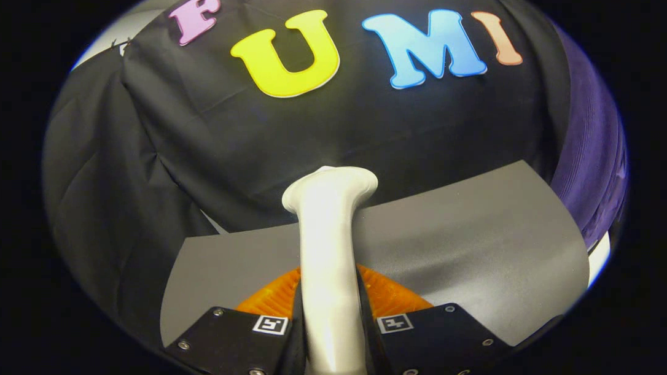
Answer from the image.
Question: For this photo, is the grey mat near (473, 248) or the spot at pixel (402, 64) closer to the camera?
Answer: the grey mat near (473, 248)

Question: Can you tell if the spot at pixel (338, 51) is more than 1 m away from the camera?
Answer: no

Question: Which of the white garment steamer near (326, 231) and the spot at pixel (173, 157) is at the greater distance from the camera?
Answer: the spot at pixel (173, 157)

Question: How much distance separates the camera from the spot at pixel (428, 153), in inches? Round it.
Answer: 27 in

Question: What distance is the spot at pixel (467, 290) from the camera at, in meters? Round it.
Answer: 0.11 m

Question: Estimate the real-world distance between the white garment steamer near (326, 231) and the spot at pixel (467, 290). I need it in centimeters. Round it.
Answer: 12 cm

